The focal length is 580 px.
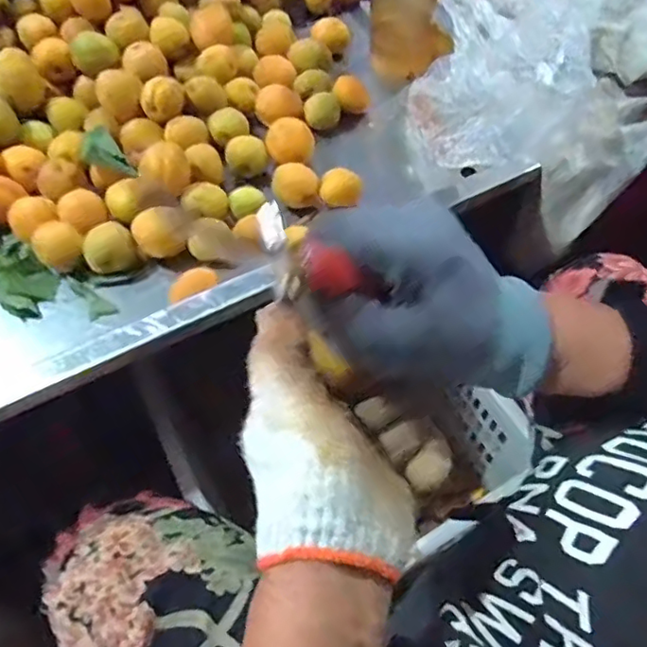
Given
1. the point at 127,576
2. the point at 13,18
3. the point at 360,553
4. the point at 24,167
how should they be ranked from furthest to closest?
the point at 13,18 > the point at 24,167 > the point at 127,576 > the point at 360,553

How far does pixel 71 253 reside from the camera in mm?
581

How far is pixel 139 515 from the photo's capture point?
0.49 metres

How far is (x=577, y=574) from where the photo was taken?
21.5 cm

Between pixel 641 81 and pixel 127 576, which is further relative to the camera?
pixel 641 81

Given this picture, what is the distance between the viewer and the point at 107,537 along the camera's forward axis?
0.47 metres

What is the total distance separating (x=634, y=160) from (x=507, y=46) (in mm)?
176

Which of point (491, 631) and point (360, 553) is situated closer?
point (360, 553)

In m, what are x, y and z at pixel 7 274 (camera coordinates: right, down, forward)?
(-0.298, -0.047, 0.581)

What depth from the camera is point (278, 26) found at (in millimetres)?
746

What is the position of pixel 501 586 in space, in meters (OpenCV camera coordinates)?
(0.090, 0.132, 0.286)

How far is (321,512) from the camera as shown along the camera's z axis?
0.23m

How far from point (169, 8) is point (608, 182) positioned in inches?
21.54

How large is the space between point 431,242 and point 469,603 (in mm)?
187

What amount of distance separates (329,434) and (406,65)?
25.47 inches

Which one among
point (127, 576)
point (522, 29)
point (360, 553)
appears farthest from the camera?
point (522, 29)

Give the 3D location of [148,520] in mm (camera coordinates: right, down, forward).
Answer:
(-139, 159, 487)

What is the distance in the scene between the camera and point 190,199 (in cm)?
58.1

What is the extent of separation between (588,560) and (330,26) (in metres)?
0.73

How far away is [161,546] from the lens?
46.9 centimetres

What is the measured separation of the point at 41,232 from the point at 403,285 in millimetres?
451

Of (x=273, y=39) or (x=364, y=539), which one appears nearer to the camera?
(x=364, y=539)

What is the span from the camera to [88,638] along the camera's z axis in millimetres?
431
